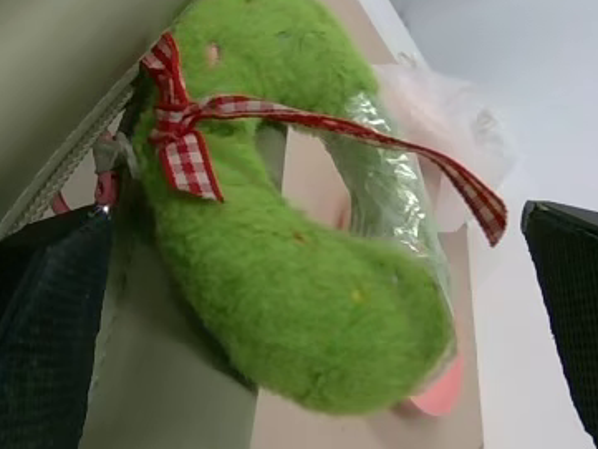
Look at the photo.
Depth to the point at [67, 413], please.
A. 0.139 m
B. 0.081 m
B.

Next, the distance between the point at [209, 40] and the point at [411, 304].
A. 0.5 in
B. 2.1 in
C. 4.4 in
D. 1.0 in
B.

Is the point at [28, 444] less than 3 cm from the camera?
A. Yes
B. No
B.

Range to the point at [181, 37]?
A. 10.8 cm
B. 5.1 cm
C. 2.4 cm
A.

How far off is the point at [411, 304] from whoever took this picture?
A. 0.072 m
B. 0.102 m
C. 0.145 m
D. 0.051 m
B.

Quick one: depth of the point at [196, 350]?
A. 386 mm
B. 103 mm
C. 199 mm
B.

